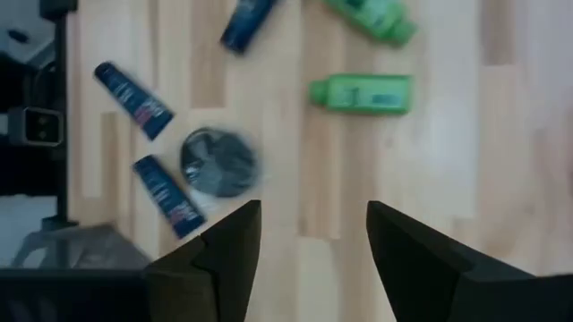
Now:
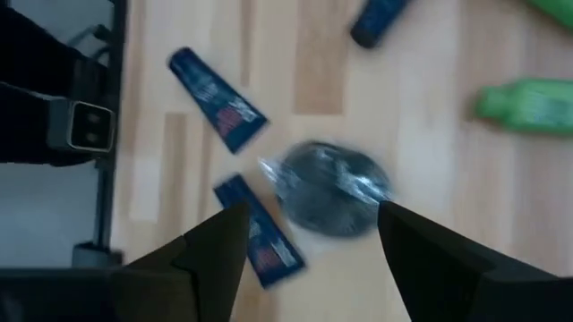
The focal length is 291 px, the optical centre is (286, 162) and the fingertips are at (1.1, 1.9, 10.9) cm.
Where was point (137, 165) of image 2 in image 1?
[83, 155]
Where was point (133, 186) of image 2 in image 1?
[82, 171]
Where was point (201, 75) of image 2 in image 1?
[120, 82]
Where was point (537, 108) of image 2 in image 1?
[340, 95]
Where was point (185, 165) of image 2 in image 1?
[118, 152]
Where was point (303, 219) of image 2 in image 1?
[200, 186]
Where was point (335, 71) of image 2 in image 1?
[218, 74]
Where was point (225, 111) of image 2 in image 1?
[141, 109]
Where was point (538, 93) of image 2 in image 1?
[339, 84]
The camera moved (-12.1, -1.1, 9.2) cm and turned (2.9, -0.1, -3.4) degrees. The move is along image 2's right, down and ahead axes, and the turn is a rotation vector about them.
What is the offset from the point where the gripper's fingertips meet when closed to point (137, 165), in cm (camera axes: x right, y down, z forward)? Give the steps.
Same point in image 1: (83, 155)
Lens distortion: small
With the camera's turn undone = (83, 155) rotated by (-2.9, 0.1, 3.4) degrees = (84, 158)
Shift in x = 84 - 137 = -53 px
Pixels from centre = 84 - 286 = -202 px
Depth = (focal length * move right - pixels from centre * move ahead) / shift = (291 * (-12.1) - (-202) * 9.2) / (-53) = (-3521.1 - (-1858.4)) / (-53) = -1662.7 / (-53) = 31.4 cm
Right of the camera: about -16.3 cm
Down from the camera: about 0.4 cm
From the fingertips = (right, down, depth) - fingertips = (-16.3, 0.4, 31.4) - (1.1, 1.9, 10.9) = (-17.4, -1.5, 20.5) cm
Between the fingers? no
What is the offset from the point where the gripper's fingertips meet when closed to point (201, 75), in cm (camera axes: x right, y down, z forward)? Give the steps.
Same point in image 1: (120, 82)
Lens distortion: small
With the camera's turn undone = (120, 82) rotated by (-2.9, 0.1, 3.4) degrees = (127, 88)
Shift in x = 127 - 201 = -74 px
Pixels from centre = 127 - 286 = -159 px
Depth = (focal length * move right - pixels from centre * move ahead) / shift = (291 * (-12.1) - (-159) * 9.2) / (-74) = (-3521.1 - (-1462.8)) / (-74) = -2058.3 / (-74) = 27.8 cm
Right of the camera = (x - centre x) * depth / focal length = (201 - 286) * 27.8 / 291 = -8.1 cm
Down from the camera = (y - centre y) * depth / focal length = (75 - 162) * 27.8 / 291 = -8.3 cm
From the fingertips = (right, down, depth) - fingertips = (-8.1, -8.3, 27.8) - (1.1, 1.9, 10.9) = (-9.2, -10.2, 16.9) cm
Between the fingers? no
